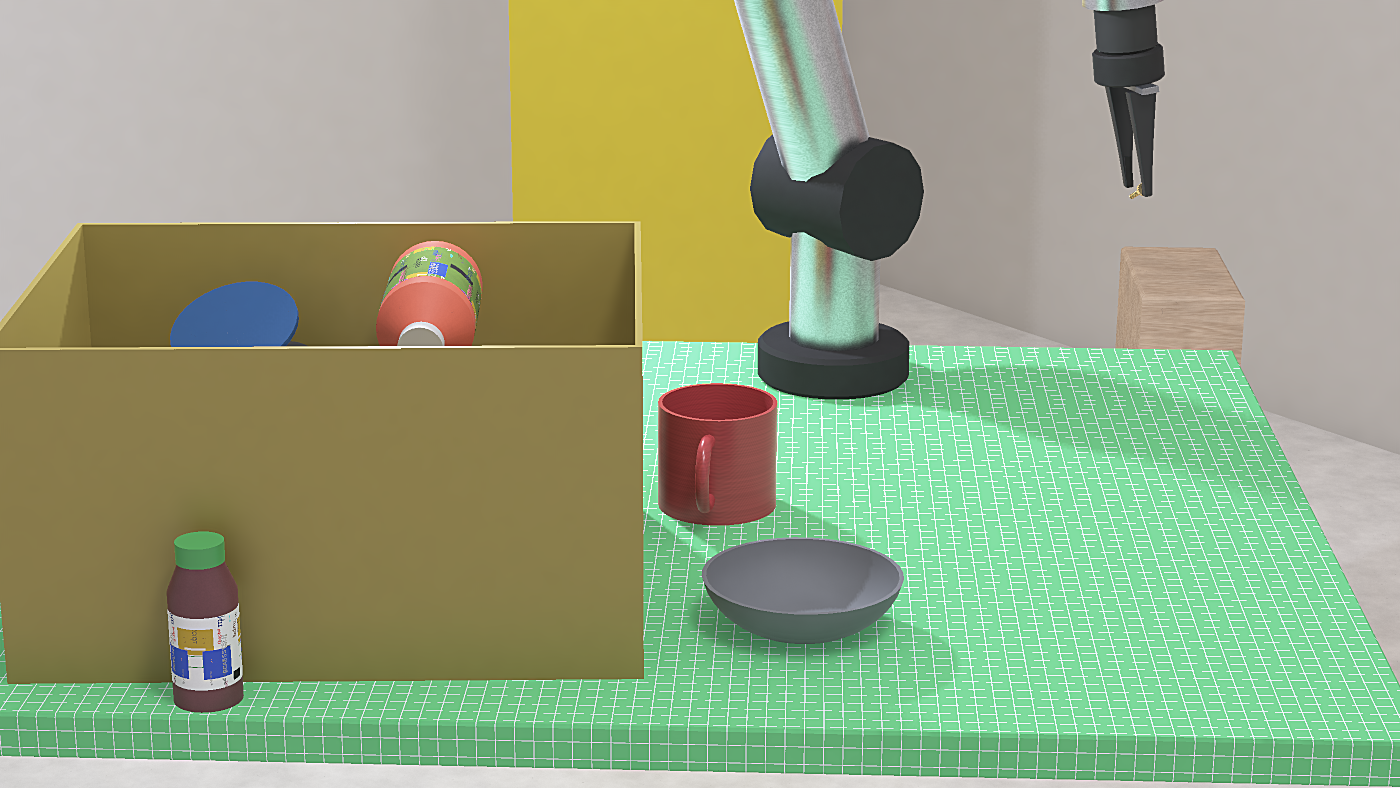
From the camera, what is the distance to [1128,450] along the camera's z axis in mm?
2070

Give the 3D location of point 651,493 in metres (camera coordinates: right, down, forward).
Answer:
(-0.037, 0.075, 1.975)

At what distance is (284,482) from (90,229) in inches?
13.81

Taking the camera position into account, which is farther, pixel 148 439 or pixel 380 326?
pixel 380 326

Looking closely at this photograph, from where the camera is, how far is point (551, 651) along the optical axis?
1.652 meters

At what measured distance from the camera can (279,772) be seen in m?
3.125

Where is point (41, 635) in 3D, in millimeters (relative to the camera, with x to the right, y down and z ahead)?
(-411, 151, 1640)

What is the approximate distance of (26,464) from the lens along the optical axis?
1604mm

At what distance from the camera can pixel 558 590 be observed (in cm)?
163.9

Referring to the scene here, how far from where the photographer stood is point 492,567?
1633 millimetres

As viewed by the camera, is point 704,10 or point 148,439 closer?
point 148,439

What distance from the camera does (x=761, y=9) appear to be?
2.067m

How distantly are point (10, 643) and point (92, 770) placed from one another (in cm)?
154.4

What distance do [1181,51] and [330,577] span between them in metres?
3.034

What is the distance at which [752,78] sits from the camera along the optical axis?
11.716ft

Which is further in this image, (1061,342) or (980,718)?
(1061,342)

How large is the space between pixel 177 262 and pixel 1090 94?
2942 mm

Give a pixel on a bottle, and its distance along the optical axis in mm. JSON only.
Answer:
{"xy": [431, 298], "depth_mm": 1721}
